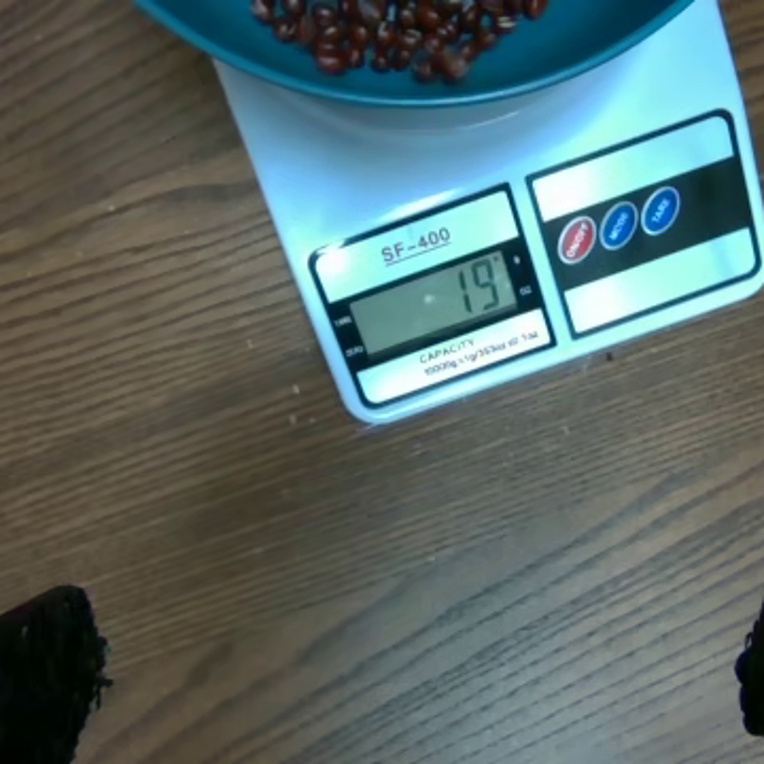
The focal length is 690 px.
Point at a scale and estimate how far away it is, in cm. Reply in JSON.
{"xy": [516, 230], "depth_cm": 22.1}
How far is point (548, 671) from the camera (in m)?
0.267
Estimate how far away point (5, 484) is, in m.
0.247
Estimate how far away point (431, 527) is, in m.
0.256
